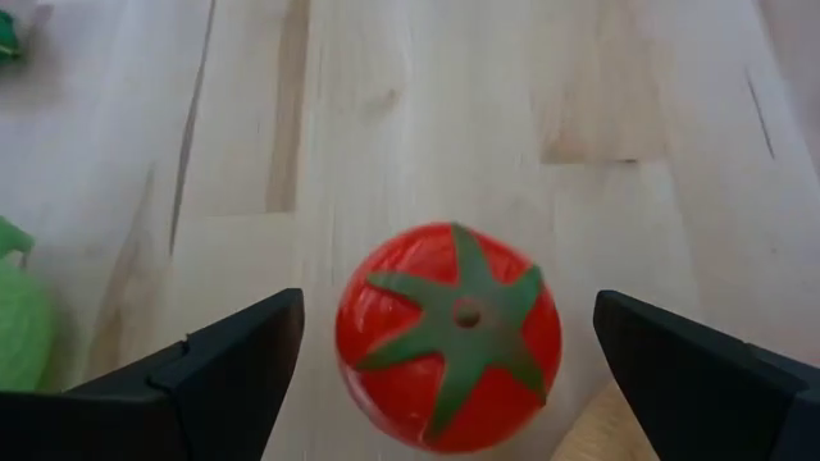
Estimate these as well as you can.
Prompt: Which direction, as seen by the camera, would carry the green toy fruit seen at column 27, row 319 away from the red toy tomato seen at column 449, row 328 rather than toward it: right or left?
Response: left

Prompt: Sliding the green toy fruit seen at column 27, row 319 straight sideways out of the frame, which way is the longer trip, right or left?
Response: right

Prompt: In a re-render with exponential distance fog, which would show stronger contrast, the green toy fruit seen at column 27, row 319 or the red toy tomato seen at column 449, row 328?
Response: the red toy tomato

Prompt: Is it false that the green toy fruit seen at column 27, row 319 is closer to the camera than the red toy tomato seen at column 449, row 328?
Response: yes

